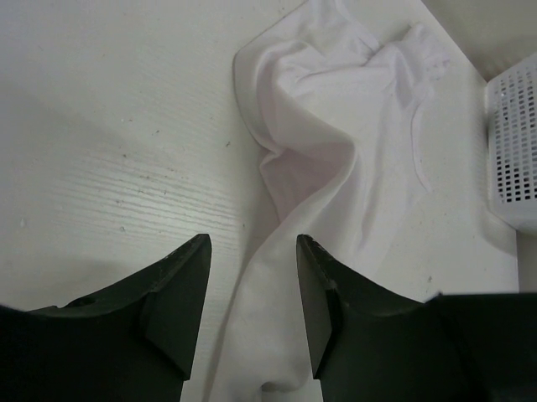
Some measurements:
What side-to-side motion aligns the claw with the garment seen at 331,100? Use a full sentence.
Lining my fingers up with the garment seen at 331,100 takes a sideways move of 7.6 centimetres to the right.
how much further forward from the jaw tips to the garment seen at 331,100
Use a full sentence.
The along-axis distance from the fingertips to the garment seen at 331,100 works out to 21.6 centimetres.
